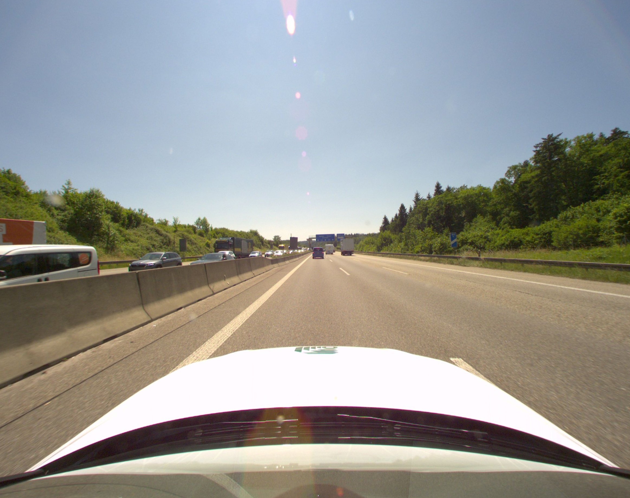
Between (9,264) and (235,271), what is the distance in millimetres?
7328

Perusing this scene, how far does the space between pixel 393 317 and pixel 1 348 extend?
6.21 metres

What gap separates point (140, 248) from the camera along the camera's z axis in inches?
1454

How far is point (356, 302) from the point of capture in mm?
7502

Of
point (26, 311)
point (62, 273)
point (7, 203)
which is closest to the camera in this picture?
point (26, 311)

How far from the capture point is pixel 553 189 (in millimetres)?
55359

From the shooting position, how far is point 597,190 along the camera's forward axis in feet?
205

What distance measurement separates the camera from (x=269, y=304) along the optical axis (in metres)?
7.38

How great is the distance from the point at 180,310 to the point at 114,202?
44097mm

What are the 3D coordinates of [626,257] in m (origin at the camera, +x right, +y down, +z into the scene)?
(16.96, 0.44, 14.51)

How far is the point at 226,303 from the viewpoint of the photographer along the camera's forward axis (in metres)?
7.70

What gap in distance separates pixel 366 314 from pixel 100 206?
134ft

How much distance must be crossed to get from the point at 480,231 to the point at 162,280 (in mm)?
47526

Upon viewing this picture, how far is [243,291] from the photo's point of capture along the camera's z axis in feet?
32.2

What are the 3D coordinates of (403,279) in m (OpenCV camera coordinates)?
(4.34, 1.49, 13.08)

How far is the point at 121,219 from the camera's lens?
40.2 m

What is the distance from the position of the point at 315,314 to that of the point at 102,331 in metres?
4.07

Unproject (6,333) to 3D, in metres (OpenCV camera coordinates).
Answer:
(-3.87, 1.04, 3.26)

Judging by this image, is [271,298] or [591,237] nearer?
[271,298]

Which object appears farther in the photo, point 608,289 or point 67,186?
point 67,186

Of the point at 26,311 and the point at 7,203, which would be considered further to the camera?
the point at 7,203

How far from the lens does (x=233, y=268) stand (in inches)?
481

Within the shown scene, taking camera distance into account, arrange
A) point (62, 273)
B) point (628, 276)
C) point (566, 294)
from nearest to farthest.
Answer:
point (62, 273) → point (566, 294) → point (628, 276)
